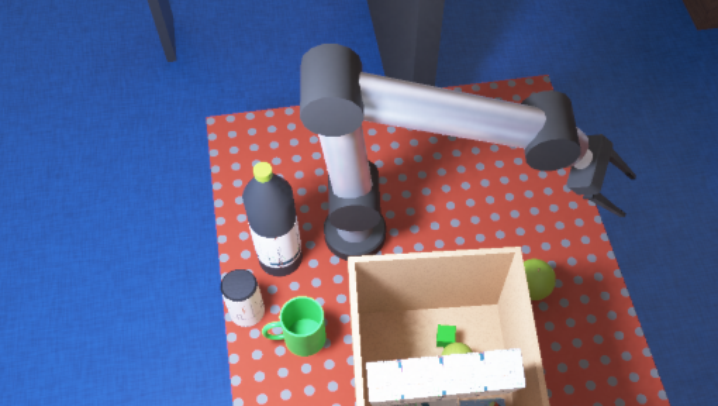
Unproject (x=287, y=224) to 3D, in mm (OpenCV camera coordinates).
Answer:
(-127, 40, 1406)

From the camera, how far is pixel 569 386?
55.99 inches

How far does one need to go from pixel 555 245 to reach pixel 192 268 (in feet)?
3.867

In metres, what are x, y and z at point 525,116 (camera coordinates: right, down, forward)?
(0.281, -0.146, 1.298)

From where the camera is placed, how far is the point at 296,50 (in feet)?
9.159

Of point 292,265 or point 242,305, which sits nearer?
point 242,305

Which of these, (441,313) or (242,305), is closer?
(242,305)

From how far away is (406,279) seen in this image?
4.564 ft

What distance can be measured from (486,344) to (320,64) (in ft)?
2.078

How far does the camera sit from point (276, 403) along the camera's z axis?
141.5 cm

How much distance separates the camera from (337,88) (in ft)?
3.797

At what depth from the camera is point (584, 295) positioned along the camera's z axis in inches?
59.94

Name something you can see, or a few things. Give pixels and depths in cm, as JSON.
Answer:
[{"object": "box", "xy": [445, 377], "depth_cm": 112.2}, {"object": "can", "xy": [242, 298], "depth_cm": 139.5}, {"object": "bottle", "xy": [272, 222], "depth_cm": 137.3}]

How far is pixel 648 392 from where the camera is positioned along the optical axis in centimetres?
141.4

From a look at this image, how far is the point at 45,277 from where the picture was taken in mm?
2326

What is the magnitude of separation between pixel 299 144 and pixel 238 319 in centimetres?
44.3

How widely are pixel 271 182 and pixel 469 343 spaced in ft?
1.613
